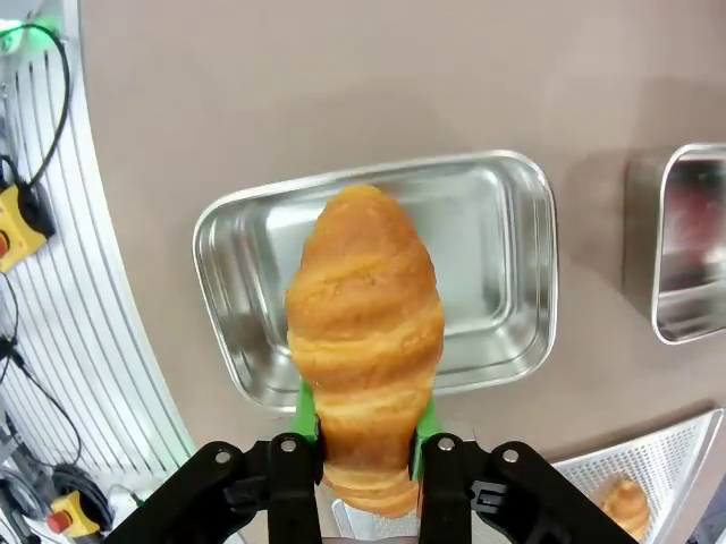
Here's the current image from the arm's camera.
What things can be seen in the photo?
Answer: Bread rolls, metal trays, gripper, cables, yellow-and-red button boxes
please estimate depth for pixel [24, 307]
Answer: 43.8 centimetres.
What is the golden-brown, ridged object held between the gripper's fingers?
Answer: A croissant
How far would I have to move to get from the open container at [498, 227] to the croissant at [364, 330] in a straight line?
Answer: 16.5 centimetres.
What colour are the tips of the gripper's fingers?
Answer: The tips of the gripper's fingers are bright green.
